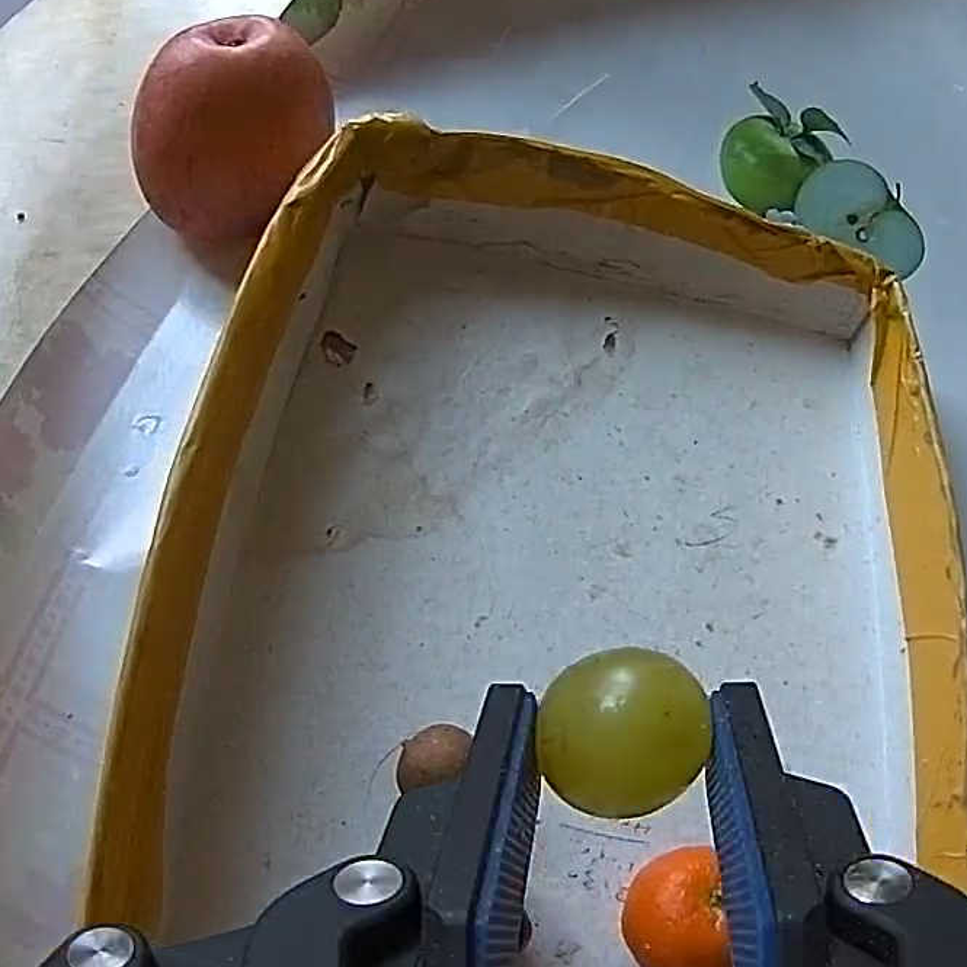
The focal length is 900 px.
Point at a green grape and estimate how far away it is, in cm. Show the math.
Location: (627, 717)
Edges: (537, 732), (710, 732)
Span in the image = 710 - 537 = 173 px
Real span ≈ 2.2 cm
Depth = focal length · real span / span in the image = 900 · 2.2 / 173 = 11.4 cm
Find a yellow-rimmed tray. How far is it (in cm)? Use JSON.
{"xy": [521, 409], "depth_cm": 25.9}
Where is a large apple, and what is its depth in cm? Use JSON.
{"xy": [230, 112], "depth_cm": 22.7}
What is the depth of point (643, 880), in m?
0.184
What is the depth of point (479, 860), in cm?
7.9
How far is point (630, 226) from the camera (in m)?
0.277
